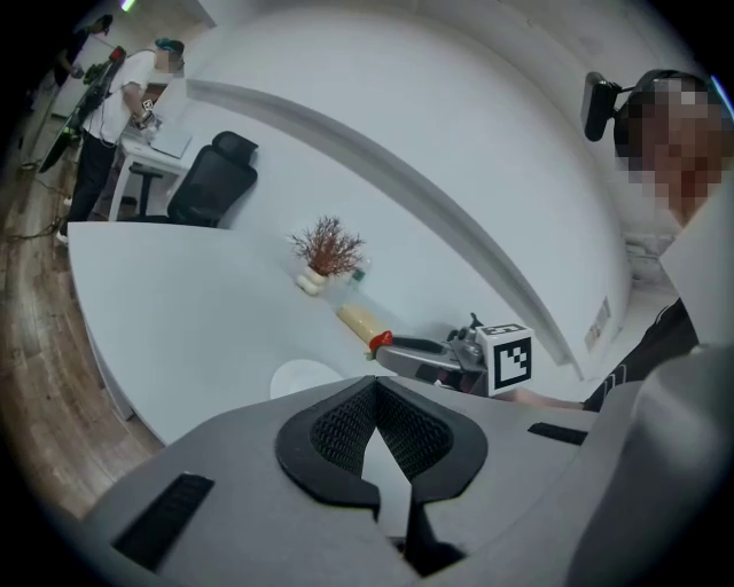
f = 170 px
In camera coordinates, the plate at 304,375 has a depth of 0.27 m.
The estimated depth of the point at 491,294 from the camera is 1.04 m.
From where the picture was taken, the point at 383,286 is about 1.04 m away.
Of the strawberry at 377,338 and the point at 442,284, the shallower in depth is the strawberry at 377,338.
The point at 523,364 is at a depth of 0.15 m.
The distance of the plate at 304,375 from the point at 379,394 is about 0.22 m.
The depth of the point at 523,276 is 0.87 m.
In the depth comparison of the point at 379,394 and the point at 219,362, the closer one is the point at 379,394.
